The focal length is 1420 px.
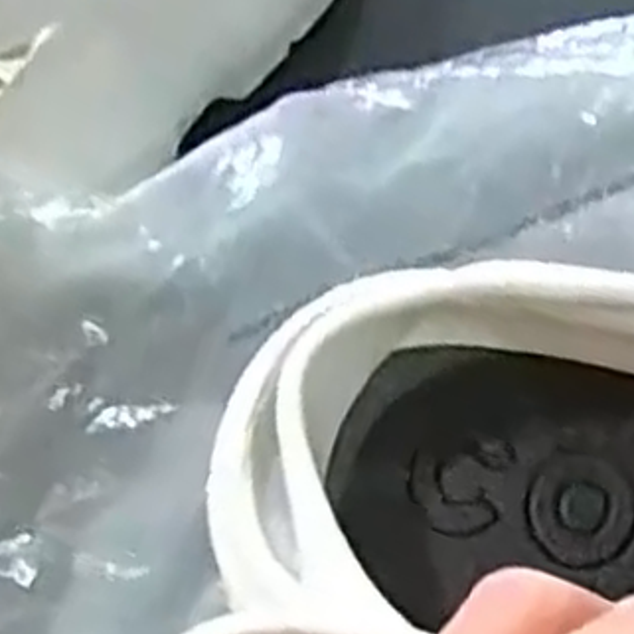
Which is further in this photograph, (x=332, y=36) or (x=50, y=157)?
(x=332, y=36)

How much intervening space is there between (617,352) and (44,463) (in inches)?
5.14

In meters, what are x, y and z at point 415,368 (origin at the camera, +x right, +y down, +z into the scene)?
(0.020, 0.011, 0.293)

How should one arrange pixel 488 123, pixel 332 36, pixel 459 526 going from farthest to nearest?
pixel 332 36
pixel 488 123
pixel 459 526

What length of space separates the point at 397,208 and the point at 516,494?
0.098 meters

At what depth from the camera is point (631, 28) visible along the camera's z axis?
37.3cm

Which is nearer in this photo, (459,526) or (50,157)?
(459,526)

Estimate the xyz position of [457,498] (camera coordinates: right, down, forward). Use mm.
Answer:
(27, 35, 273)

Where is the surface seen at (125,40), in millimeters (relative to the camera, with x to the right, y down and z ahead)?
(-52, -75, 383)

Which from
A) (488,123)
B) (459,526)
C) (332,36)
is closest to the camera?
(459,526)

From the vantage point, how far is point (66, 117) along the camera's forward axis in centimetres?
36.9

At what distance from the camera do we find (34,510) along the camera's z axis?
12.70 inches

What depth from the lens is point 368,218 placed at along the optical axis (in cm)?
34.6

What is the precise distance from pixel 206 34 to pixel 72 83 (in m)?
0.058

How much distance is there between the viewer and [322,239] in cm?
33.9

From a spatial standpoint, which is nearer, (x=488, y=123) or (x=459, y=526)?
(x=459, y=526)

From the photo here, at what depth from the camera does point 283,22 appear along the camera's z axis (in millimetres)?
446

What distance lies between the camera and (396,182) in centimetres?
34.8

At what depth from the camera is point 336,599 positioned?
0.256m

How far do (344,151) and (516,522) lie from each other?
0.115 m

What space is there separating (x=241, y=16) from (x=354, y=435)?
0.606 feet

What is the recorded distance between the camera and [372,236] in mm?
345

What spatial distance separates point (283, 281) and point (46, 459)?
6.7cm
